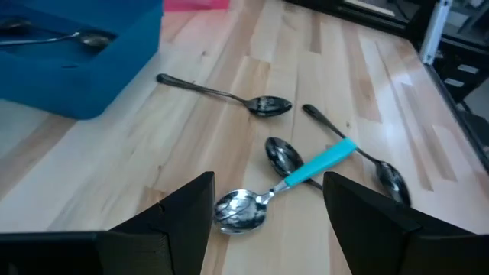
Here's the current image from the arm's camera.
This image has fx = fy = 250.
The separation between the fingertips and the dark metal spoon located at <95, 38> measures thirty-two centimetres.
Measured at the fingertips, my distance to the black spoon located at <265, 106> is twenty centimetres.
